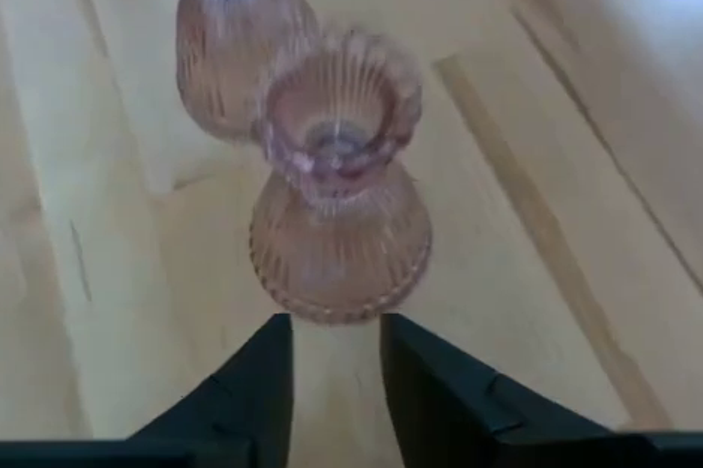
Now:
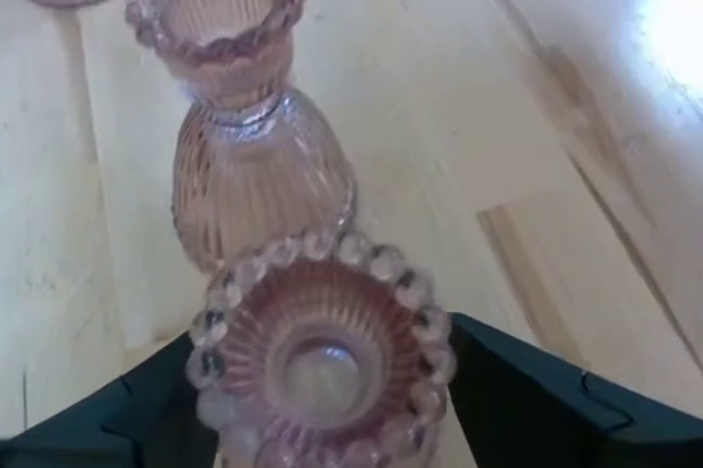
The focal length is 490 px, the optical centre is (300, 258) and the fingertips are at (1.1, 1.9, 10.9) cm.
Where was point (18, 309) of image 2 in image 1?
[60, 170]
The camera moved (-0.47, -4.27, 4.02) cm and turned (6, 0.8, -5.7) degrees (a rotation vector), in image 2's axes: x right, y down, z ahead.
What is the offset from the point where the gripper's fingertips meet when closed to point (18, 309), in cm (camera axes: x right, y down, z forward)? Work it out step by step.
Match in image 1: (60, 170)
Lens distortion: small
With the camera's turn undone = (60, 170) rotated by (-6, -0.8, 5.7) degrees = (63, 198)
Parallax in y = 198 - 309 = -111 px
Pixels from centre = 198 - 258 = -60 px
Depth = (focal length × move down - pixels from centre × move ahead) / parallax = (490 × (-4.27) - (-60) × 4.02) / (-111) = (-2092.3 - (-241.2)) / (-111) = -1851.1 / (-111) = 16.7 cm
Right of the camera = (x - centre x) × depth / focal length = (18 - 300) × 16.7 / 490 = -9.6 cm
Down from the camera = (y - centre y) × depth / focal length = (309 - 258) × 16.7 / 490 = 1.7 cm
From the fingertips = (right, down, depth) - fingertips = (-9.6, 1.7, 16.7) - (1.1, 1.9, 10.9) = (-10.7, -0.2, 5.8) cm
If I closed now, would that point be between the fingertips? no
